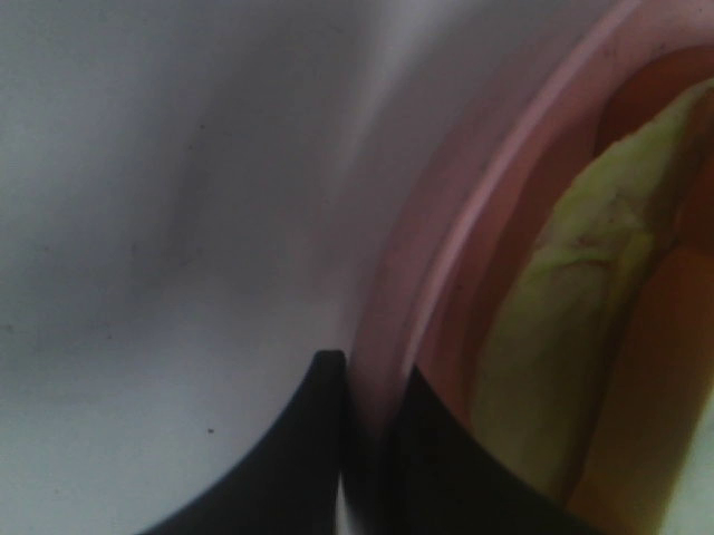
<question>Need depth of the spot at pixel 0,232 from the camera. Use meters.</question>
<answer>About 0.116 meters from the camera.</answer>
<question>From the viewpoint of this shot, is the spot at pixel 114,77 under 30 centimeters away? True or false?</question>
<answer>True</answer>
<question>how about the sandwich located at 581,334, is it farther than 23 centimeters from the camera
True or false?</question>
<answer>False</answer>
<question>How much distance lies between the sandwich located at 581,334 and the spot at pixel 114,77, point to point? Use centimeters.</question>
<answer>Approximately 11.4 centimeters.</answer>
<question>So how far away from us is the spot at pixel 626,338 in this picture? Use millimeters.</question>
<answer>Maybe 115 millimeters.</answer>
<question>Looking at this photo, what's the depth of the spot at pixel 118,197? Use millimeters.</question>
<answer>I'd estimate 126 millimeters.</answer>
